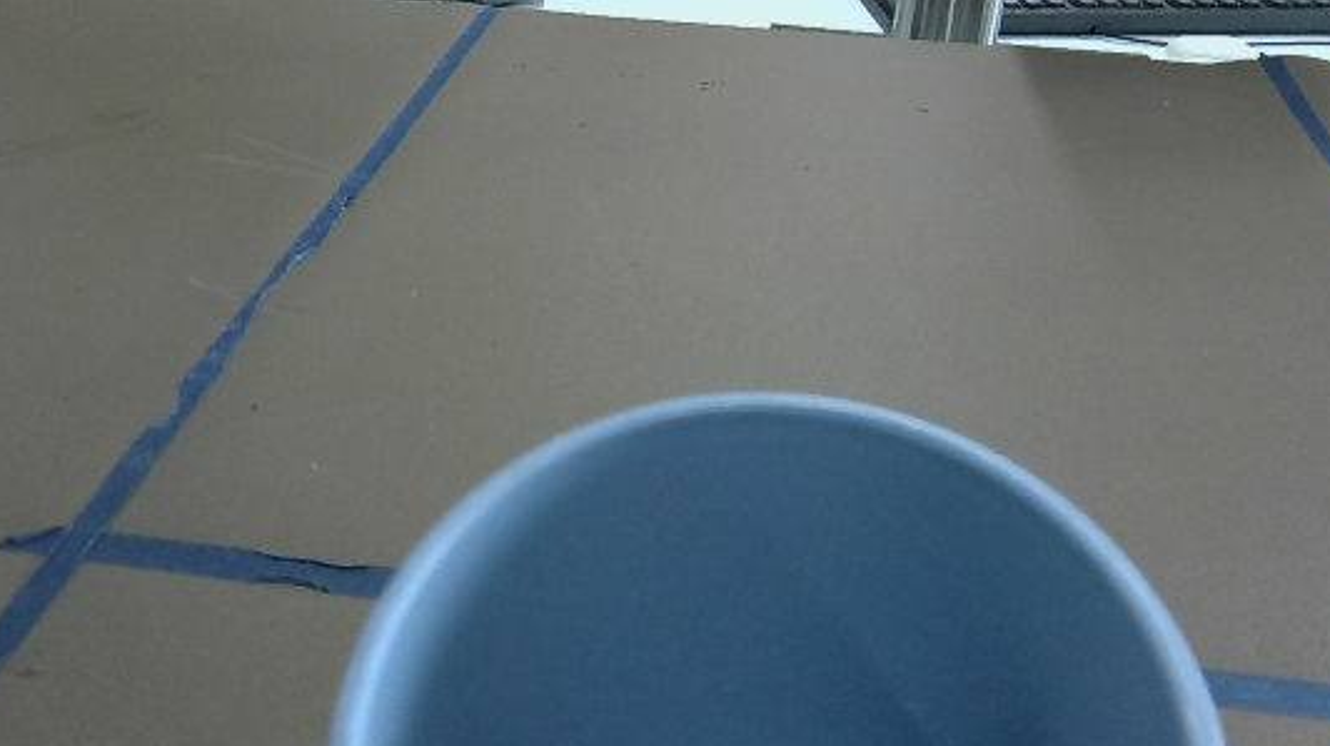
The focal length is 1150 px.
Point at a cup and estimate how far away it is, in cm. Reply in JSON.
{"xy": [834, 637], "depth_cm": 16.1}
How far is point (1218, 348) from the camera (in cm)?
37.7
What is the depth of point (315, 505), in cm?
30.1
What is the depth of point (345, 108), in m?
0.510
